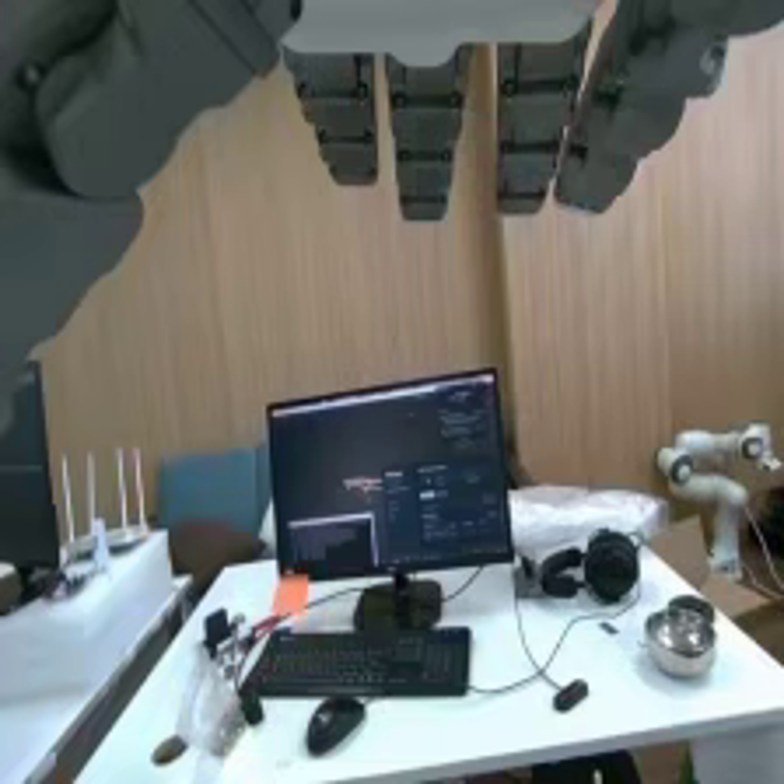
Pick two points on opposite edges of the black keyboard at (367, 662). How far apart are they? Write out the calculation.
Physical span ≈ 44.3 cm
Edges: (253, 665), (466, 661)
Apparent span = √((466 − 253)² + (665 − 661)²) = 213 px
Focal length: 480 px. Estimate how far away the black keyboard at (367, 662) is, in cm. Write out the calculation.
Distance from the camera = focal length × physical span / apparent span = 480 × 44.3 / 213 = 99.8 cm
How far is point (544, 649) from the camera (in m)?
0.94
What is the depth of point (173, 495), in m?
2.62
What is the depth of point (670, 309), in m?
2.73
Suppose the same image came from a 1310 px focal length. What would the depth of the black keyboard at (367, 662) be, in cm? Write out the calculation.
Distance from the camera = focal length × physical span / apparent span = 1310 × 44.3 / 213 = 272.5 cm
